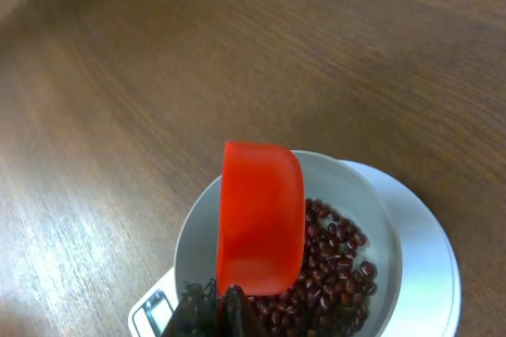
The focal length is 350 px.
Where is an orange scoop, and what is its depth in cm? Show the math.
Position in the image: (263, 204)
Edges: (219, 217), (305, 223)
Size in pixels = sqrt((305 - 219)^2 + (223 - 217)^2) = 86 px
Real size ≈ 2.6 cm
Distance = focal length * real size / size in pixels = 350 * 2.6 / 86 = 10.6 cm
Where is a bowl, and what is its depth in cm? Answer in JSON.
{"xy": [336, 185], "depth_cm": 20.1}
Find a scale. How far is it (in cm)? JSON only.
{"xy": [427, 308], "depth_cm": 18.2}
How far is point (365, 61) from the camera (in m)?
0.307
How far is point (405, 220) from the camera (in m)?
0.201
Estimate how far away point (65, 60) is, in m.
0.546
